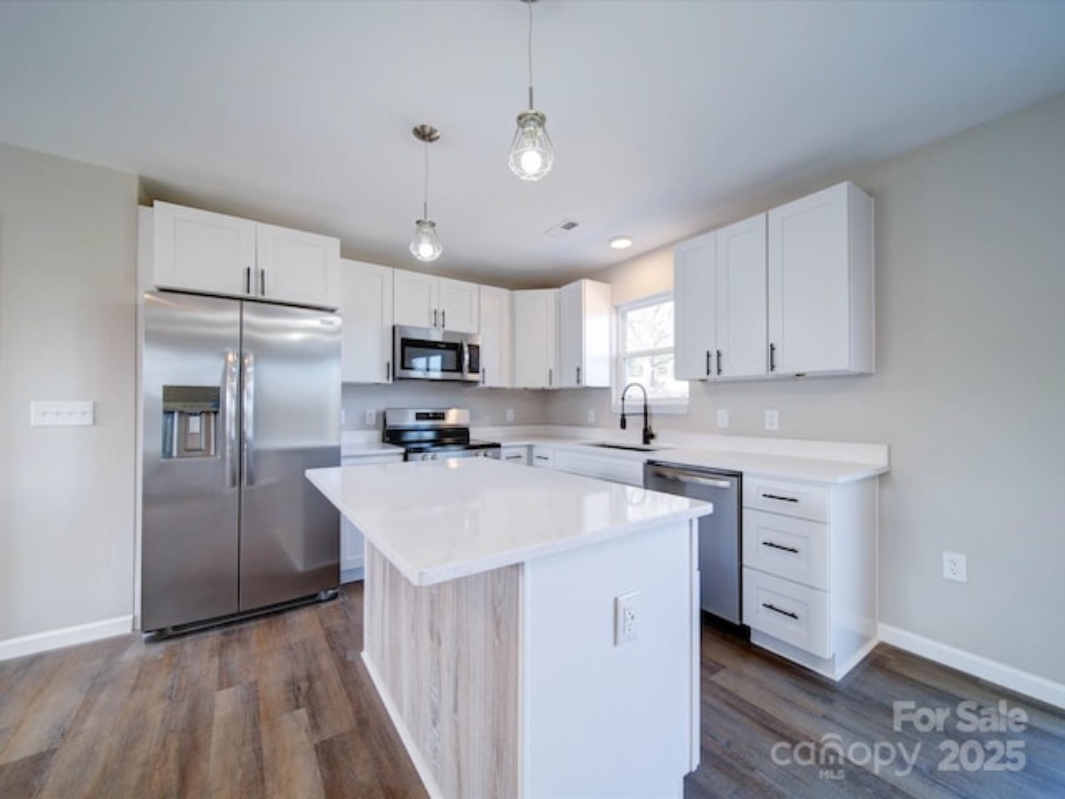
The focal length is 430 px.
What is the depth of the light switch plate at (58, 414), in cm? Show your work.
Edges: (29, 413), (94, 413)
True size: about 33.8 cm
Apparent size = 94 - 29 = 65 px
Distance from the camera = focal length * true size / apparent size = 430 * 33.8 / 65 = 223.6 cm
